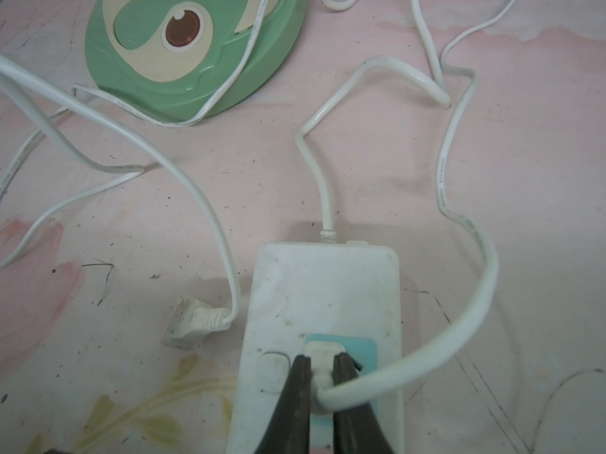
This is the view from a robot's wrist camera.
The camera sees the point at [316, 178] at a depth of 17.4 cm.
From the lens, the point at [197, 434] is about 14.7 cm away.
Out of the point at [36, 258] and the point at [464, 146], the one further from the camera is the point at [36, 258].
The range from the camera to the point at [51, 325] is 18.6 cm.
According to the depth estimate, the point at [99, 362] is 17.1 cm from the camera.
